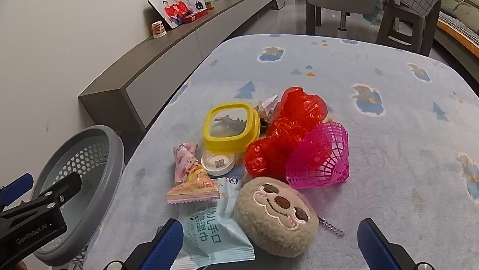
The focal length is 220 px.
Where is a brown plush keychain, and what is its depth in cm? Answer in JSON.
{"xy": [272, 212], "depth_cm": 15.9}
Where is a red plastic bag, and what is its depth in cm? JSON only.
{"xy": [299, 112], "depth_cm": 21.6}
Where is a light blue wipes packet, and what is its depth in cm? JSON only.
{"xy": [213, 240], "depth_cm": 15.6}
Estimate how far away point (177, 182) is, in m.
0.197
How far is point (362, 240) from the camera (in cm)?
10.3
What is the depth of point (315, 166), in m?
0.189
